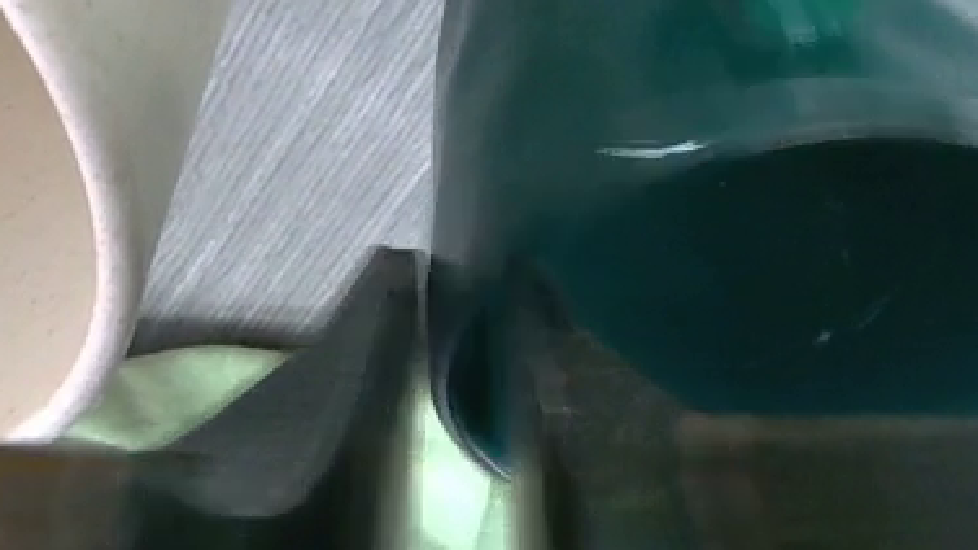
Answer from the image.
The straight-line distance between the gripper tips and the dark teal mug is 2.1 inches.
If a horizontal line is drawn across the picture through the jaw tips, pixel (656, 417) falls below it.
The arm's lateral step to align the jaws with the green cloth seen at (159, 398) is 3.1 inches left.
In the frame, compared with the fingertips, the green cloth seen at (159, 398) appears lower.
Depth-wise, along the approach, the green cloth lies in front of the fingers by 1.3 inches.
